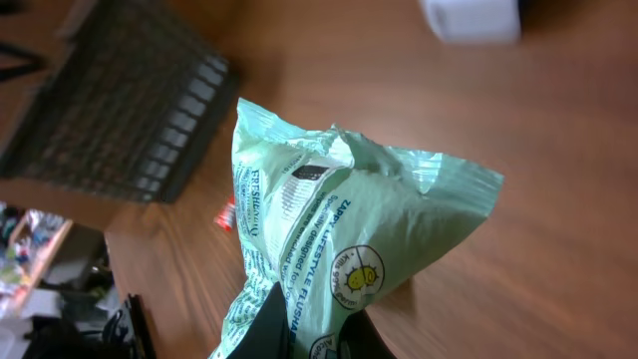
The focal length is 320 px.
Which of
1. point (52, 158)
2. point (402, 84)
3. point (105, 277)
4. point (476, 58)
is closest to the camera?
point (476, 58)

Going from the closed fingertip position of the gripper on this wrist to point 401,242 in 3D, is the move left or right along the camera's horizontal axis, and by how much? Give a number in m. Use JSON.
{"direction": "right", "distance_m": 0.020}

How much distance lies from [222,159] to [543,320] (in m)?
0.521

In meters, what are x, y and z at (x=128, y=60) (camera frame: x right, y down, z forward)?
(-0.311, -0.196, 0.531)

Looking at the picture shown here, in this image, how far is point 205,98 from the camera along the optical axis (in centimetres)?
63.9

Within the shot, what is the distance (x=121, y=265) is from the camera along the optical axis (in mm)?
727

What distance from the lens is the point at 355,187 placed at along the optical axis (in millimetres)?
78

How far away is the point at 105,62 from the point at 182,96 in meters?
0.133

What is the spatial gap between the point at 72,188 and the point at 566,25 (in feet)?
2.332

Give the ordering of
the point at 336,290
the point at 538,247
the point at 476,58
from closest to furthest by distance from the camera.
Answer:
the point at 336,290
the point at 538,247
the point at 476,58

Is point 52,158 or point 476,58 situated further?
point 52,158

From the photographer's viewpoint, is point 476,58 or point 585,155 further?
point 476,58

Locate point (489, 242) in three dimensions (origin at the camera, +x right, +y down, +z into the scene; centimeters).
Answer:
(13.7, 5.0, 25.3)

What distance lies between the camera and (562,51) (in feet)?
0.897

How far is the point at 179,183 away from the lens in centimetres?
67.0

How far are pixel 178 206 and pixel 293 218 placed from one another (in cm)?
62.8

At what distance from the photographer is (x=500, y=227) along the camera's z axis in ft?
0.826

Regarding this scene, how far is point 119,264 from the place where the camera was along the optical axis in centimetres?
73.6

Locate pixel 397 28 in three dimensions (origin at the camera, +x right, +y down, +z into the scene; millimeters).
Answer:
(107, -198, 424)

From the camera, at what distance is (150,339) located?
20.64 inches

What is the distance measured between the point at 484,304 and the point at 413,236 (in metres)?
0.209

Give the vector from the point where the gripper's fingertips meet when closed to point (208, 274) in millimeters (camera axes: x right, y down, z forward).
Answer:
(-161, 110, 391)

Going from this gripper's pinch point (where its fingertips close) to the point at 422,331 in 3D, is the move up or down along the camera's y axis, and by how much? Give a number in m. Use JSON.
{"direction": "down", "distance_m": 0.089}

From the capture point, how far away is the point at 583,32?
0.880ft

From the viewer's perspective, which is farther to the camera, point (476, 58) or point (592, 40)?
point (476, 58)

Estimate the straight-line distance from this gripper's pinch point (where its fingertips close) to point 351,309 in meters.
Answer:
0.026

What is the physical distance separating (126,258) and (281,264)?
0.789 m
